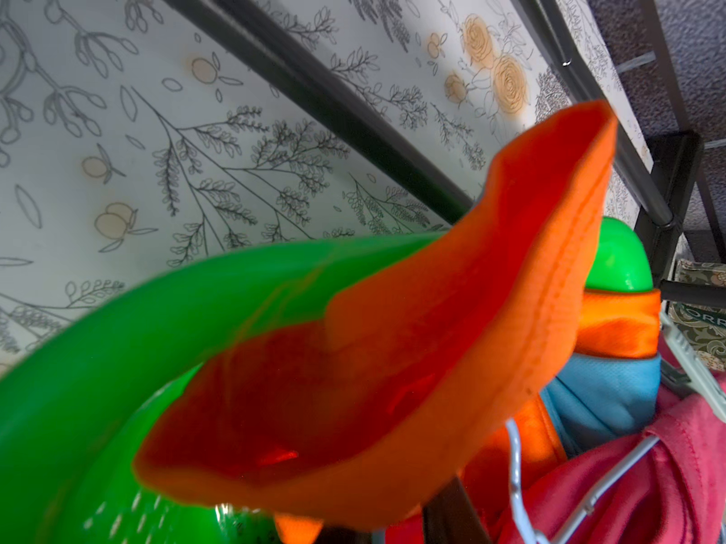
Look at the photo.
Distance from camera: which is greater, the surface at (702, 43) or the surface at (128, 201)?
surface at (702, 43)
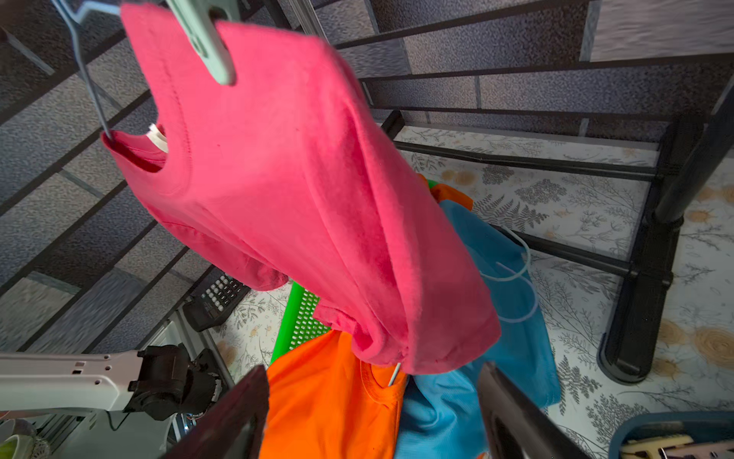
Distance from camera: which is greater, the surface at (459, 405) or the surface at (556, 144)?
surface at (556, 144)
